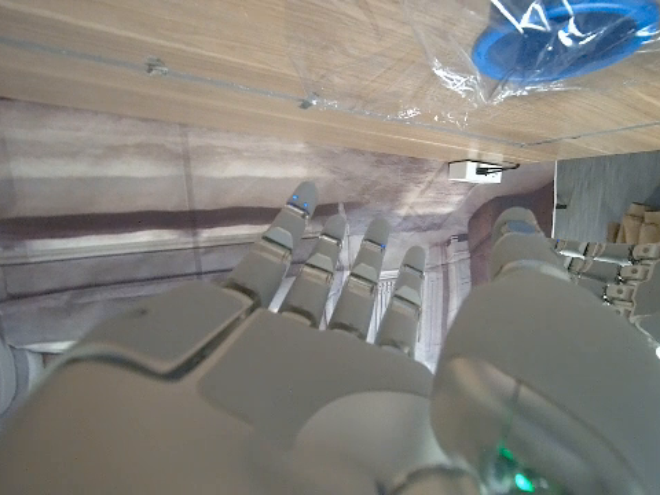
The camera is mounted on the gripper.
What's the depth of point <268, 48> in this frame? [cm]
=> Close to 28.9 cm.
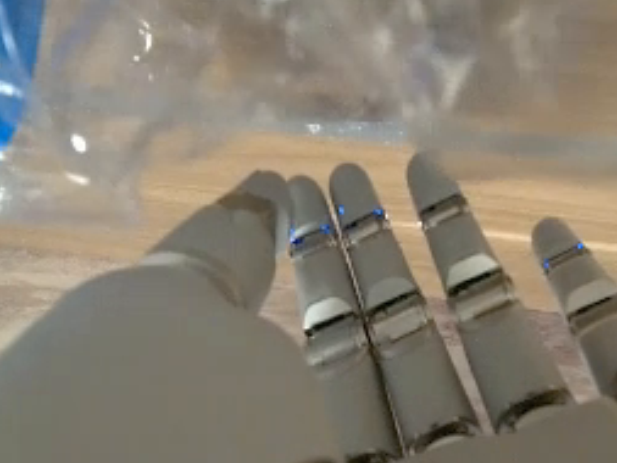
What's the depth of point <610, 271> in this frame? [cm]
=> Close to 32.2 cm.
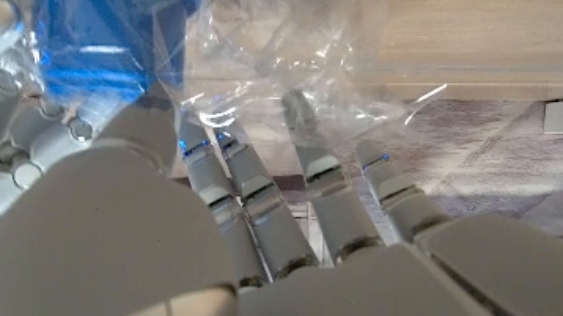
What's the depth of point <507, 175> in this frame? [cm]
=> Close to 60.2 cm.
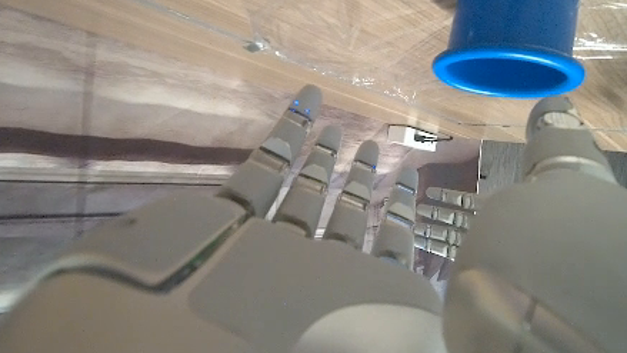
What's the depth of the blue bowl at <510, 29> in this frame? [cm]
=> Close to 14.1 cm.
